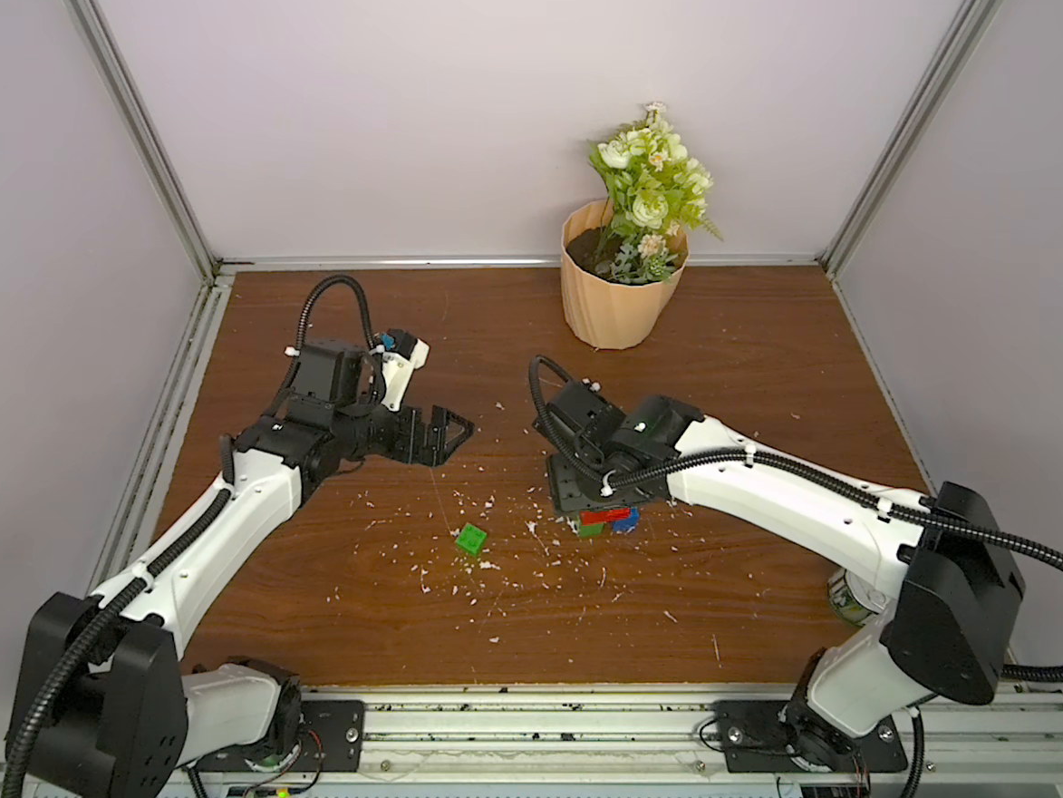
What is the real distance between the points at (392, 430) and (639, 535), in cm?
40.3
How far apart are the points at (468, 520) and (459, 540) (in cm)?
3.2
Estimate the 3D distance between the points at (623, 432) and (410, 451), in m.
0.253
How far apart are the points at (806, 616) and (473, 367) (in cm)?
57.7
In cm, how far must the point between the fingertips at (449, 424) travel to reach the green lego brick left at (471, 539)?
17.5
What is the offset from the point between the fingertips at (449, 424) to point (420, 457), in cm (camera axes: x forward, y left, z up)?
-9.4, 2.7, -2.2
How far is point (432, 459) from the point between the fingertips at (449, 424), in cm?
10.4
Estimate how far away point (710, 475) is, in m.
0.525
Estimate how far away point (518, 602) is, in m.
0.846
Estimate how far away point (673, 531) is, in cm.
90.5
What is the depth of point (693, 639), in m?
0.818
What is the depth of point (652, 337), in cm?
111.6
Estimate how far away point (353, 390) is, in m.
0.687
